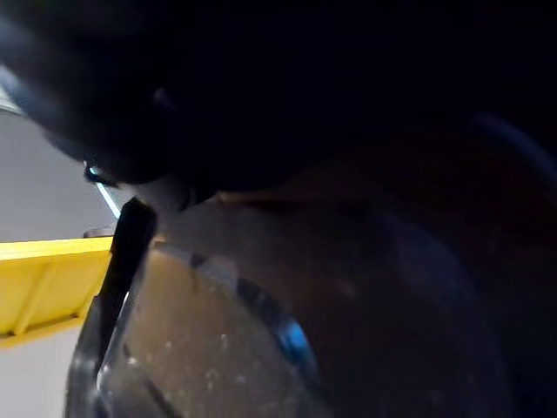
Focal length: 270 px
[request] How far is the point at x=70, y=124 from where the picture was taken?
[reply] Its depth is about 3.9 in.
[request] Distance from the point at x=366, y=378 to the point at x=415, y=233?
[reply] Somewhere around 2.2 in.
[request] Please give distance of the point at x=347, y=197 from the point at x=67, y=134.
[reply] My estimate is 4.2 in.
